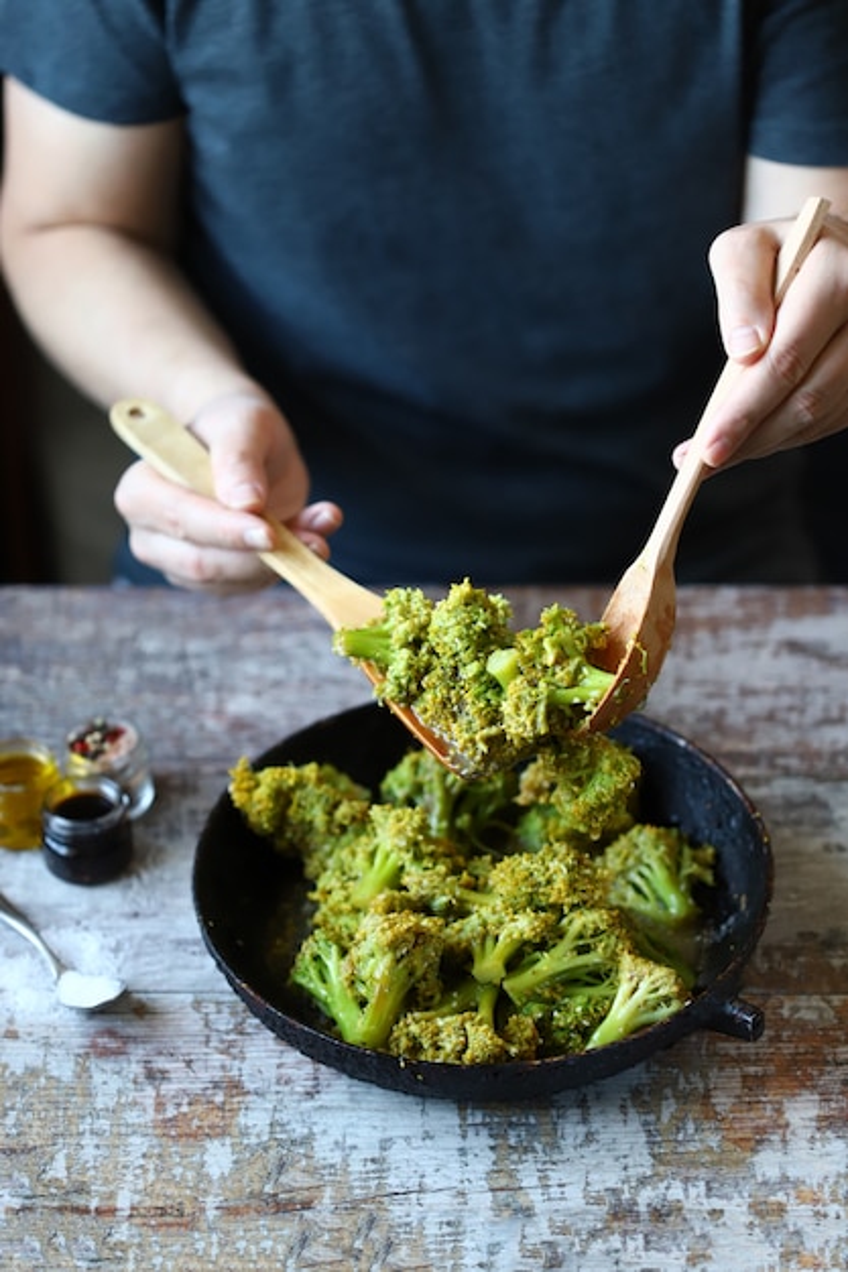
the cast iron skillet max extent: 11 inches
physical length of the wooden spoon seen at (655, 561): 10 inches
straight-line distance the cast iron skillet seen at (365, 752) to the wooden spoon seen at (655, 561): 8 inches
